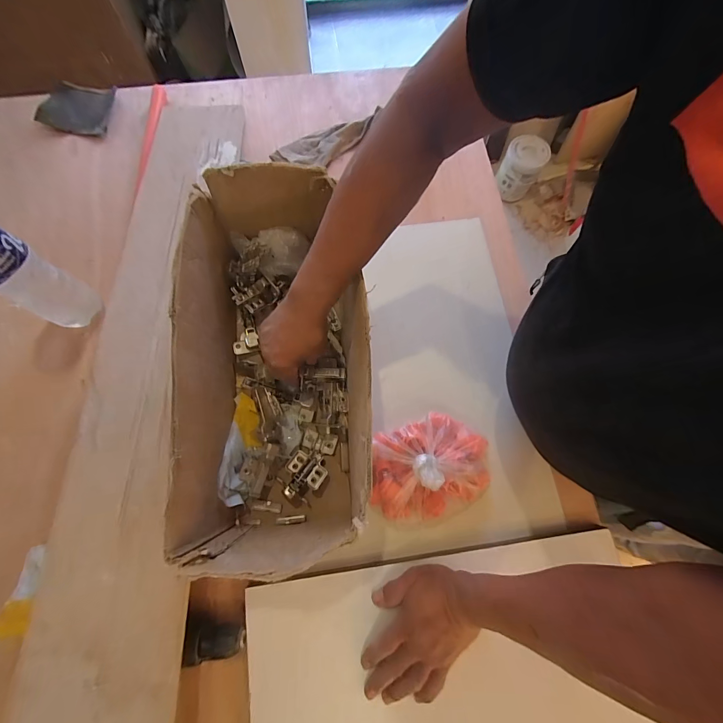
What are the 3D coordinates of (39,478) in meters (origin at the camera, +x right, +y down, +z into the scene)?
(-0.498, 0.180, 0.517)

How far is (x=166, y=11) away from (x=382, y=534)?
87.40 inches

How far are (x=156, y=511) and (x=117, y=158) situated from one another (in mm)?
717

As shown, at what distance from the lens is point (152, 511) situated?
414 millimetres

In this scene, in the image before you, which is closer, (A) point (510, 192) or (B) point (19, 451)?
(B) point (19, 451)

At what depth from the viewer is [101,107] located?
0.699 metres

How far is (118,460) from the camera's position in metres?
0.431

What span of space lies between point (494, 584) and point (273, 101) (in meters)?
0.923

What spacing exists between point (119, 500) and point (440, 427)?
0.426 metres

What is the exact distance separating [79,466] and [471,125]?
588 mm

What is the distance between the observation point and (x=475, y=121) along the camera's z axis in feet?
1.000

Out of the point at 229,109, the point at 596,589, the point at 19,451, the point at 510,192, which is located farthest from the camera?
the point at 510,192

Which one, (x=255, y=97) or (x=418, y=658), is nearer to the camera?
(x=418, y=658)

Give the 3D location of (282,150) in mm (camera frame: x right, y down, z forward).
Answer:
(-154, -415, 657)

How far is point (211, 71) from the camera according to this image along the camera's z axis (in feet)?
5.375

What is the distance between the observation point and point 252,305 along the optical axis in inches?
21.24

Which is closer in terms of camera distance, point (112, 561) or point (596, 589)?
point (596, 589)

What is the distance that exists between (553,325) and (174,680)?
20.57 inches

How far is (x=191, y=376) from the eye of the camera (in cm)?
39.7

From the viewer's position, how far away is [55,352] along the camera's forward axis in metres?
0.555

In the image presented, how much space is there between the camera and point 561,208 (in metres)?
1.529

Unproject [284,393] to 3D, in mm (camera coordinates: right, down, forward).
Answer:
(-117, 48, 507)

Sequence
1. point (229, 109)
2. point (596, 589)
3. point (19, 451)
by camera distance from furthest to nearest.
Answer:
point (229, 109) > point (19, 451) > point (596, 589)
